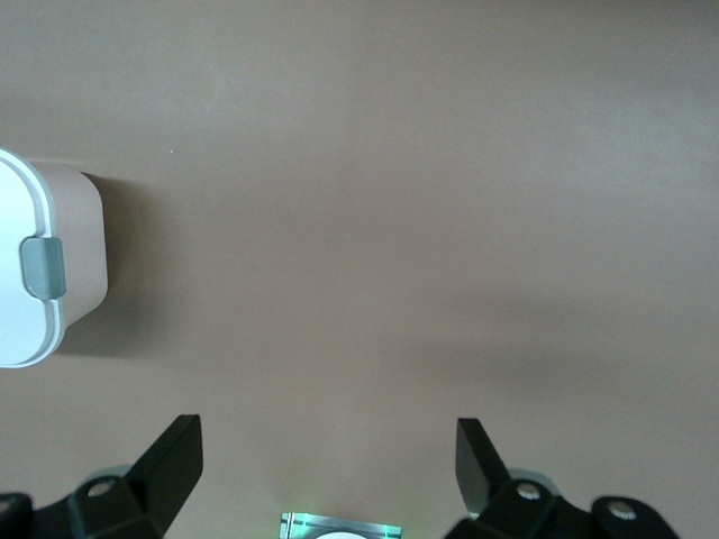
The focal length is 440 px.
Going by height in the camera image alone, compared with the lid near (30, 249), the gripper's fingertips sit lower.
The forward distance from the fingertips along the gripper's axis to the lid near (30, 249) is 28 centimetres.
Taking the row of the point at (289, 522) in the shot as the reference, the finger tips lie above it.
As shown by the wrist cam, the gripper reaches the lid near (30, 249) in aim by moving up.
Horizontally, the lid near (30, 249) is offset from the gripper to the left.
